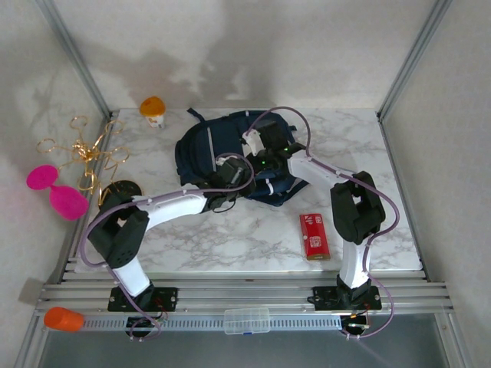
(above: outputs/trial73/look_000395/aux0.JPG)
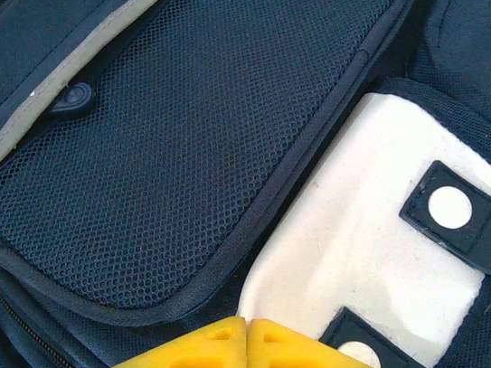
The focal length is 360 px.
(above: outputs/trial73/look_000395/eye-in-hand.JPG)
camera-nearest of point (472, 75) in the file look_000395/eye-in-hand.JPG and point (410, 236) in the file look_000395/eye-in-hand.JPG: point (410, 236) in the file look_000395/eye-in-hand.JPG
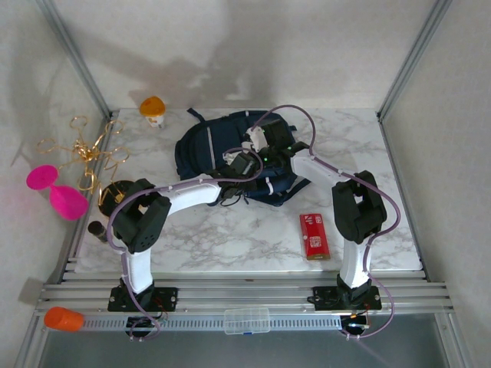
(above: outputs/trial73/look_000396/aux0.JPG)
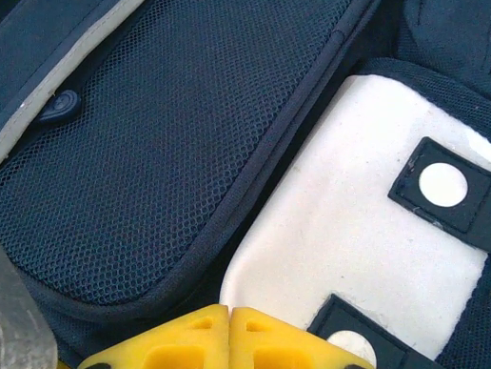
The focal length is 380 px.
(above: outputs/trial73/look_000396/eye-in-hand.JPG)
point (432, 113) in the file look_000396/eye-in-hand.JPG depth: 13.7 cm
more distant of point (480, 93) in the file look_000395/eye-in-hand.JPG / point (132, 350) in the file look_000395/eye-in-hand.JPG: point (480, 93) in the file look_000395/eye-in-hand.JPG
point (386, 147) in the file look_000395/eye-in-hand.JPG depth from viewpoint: 12.4 cm
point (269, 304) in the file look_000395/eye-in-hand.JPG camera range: 10.5 cm
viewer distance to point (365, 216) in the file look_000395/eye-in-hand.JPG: 11.8 cm
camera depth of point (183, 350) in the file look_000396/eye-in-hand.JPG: 7.0 cm
